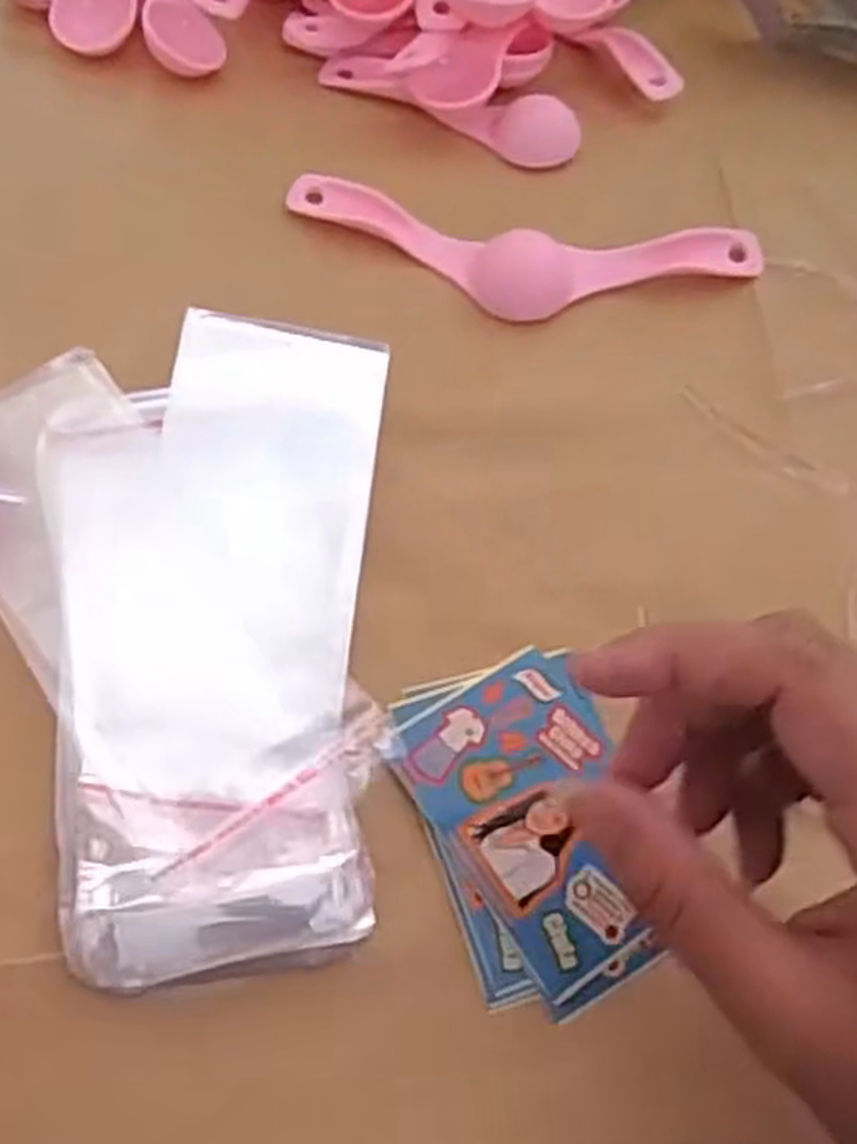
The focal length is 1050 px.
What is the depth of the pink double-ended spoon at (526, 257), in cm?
40.3
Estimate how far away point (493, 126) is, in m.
0.425
